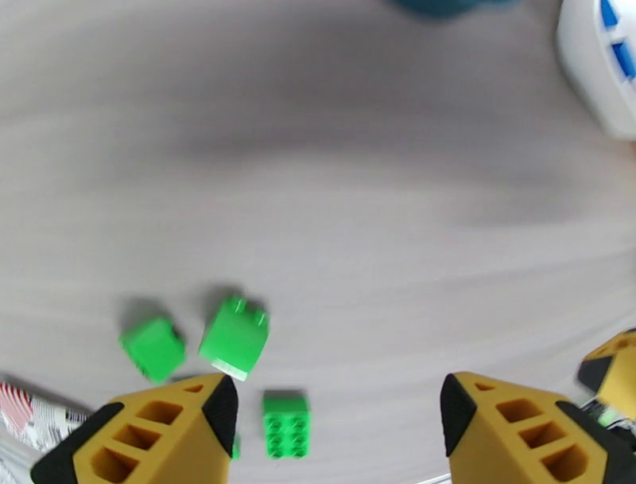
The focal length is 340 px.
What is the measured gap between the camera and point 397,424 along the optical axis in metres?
0.237

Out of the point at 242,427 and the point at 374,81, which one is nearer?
the point at 374,81

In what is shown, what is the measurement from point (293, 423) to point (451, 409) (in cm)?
14.4

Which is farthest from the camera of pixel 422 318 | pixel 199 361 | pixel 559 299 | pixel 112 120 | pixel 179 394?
pixel 559 299

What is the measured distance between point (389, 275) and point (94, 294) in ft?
0.638

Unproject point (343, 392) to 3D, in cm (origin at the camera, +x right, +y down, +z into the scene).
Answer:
(1.2, 11.1, 22.0)

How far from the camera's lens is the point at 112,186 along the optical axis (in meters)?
0.164

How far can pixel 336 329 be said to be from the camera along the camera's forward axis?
209 millimetres

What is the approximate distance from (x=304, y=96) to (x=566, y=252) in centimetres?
26.0

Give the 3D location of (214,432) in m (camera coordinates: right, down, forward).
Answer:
(-0.029, 0.051, 0.071)

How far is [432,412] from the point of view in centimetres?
24.3

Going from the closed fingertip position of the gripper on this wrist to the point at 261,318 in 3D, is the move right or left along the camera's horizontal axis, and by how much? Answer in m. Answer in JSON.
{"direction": "left", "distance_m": 0.040}

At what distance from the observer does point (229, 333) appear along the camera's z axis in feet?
0.554

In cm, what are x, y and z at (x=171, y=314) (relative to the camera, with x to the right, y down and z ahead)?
(-9.6, 4.8, 18.5)

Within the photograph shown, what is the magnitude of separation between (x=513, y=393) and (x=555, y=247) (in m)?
0.232

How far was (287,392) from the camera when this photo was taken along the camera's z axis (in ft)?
0.692

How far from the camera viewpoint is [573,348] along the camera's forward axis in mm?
279

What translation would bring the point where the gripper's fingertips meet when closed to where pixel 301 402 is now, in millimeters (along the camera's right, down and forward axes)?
(-20, 65, 117)

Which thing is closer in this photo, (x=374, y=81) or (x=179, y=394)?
(x=179, y=394)

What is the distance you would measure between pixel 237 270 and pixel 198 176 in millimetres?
59

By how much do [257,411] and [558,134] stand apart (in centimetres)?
32.6

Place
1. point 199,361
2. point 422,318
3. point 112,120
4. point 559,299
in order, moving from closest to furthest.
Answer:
point 112,120, point 199,361, point 422,318, point 559,299

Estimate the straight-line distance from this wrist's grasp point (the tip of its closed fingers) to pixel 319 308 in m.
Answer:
0.114

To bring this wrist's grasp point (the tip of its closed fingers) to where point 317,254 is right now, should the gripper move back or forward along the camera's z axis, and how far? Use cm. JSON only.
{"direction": "forward", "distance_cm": 10.7}

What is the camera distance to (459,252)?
21.8cm

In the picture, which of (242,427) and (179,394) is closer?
(179,394)

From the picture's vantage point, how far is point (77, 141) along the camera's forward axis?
6.03 inches
